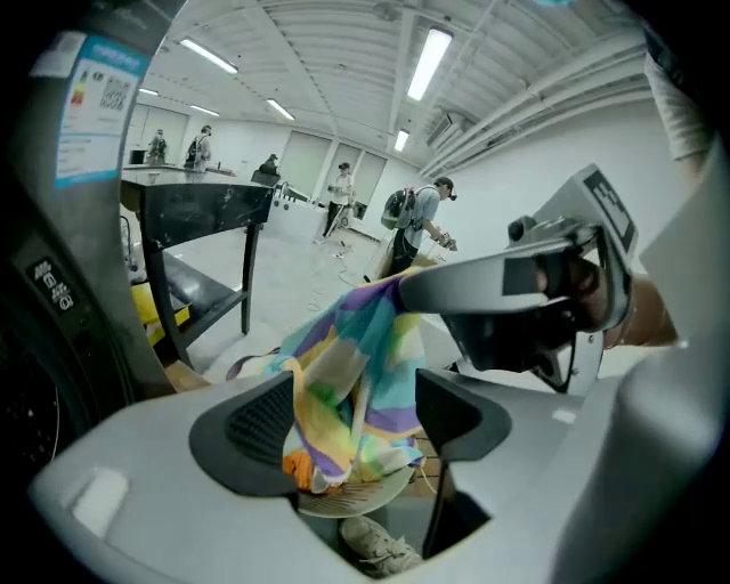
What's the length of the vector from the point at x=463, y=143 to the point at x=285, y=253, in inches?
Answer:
129.2 inches
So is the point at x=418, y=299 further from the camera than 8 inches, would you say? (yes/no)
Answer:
no
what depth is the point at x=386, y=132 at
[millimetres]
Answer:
3099 millimetres
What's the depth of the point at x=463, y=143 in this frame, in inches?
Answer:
79.3 inches
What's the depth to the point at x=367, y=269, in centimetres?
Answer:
284.6 centimetres
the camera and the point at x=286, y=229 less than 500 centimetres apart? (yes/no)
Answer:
yes
